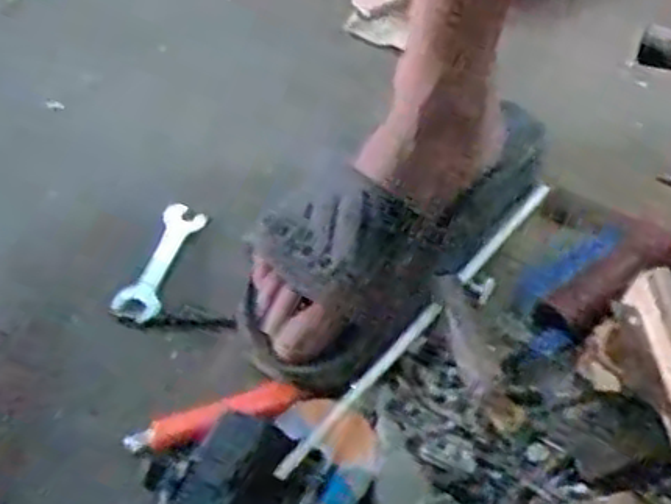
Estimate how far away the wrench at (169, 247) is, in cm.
66.3
